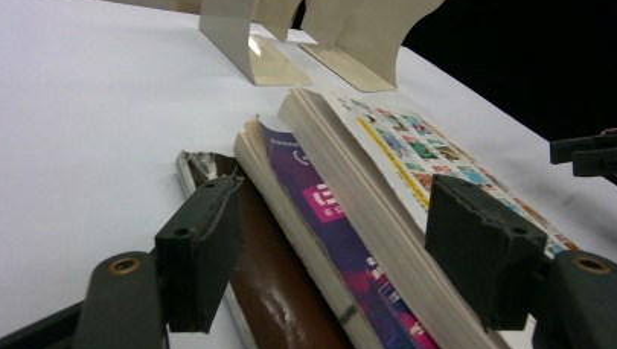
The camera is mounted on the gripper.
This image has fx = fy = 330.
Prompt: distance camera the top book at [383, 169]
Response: The top book at [383, 169] sits about 7.5 in away.

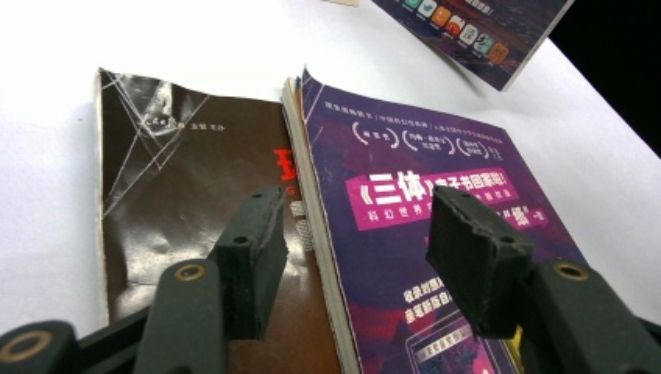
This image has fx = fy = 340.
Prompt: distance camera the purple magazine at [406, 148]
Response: The purple magazine at [406, 148] sits about 7.8 in away.

